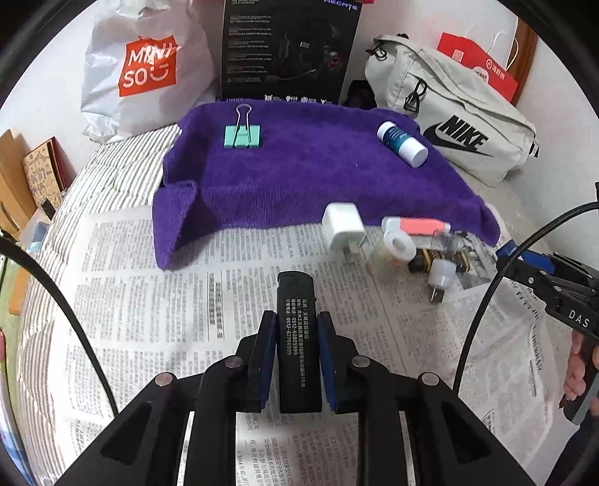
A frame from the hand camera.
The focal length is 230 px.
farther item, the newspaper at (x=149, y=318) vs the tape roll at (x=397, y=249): tape roll
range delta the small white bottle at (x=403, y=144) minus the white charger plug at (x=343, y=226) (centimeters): 9.6
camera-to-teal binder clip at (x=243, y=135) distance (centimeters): 23.5
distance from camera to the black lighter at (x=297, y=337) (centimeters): 11.0
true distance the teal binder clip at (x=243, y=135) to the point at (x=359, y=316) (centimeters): 22.8
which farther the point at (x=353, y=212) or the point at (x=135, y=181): point at (x=135, y=181)
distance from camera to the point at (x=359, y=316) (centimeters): 15.2
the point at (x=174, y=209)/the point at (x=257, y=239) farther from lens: point at (x=257, y=239)
